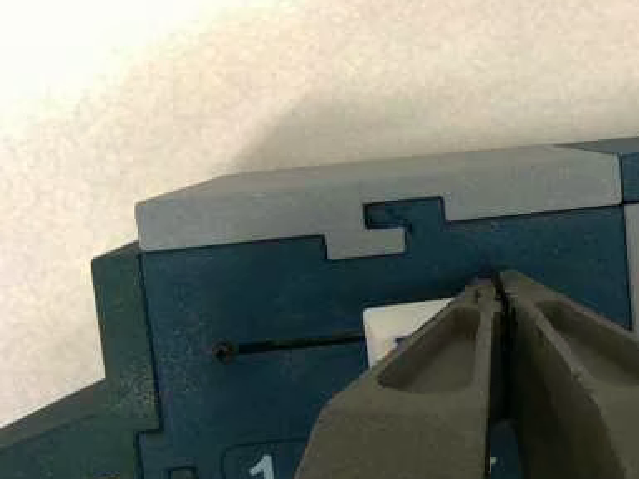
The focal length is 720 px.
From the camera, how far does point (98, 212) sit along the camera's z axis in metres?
0.245

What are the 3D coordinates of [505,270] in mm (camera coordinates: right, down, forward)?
(38, 7, 145)

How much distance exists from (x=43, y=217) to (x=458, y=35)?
144mm

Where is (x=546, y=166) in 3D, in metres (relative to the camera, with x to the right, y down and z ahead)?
(0.046, -0.015, 0.141)

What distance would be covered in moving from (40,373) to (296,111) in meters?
0.119

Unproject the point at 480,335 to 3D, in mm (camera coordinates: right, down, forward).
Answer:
(24, 14, 106)

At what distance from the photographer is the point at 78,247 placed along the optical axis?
0.247 meters

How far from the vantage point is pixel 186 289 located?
0.501 ft

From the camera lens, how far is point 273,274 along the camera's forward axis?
150 mm

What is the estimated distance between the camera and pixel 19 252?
0.820 feet

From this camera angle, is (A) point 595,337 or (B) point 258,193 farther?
(B) point 258,193

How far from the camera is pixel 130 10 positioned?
0.233 m

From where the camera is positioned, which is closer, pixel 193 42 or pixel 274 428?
pixel 274 428

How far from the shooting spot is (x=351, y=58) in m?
0.228

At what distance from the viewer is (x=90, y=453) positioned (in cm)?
16.0

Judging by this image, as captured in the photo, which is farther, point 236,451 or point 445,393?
point 236,451

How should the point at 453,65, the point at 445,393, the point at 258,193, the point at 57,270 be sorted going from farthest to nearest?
the point at 57,270, the point at 453,65, the point at 258,193, the point at 445,393

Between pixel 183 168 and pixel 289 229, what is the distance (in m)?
0.100

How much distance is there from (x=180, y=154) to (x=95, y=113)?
0.029 m

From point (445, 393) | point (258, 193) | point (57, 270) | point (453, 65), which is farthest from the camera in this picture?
point (57, 270)

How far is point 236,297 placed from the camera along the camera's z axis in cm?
15.2
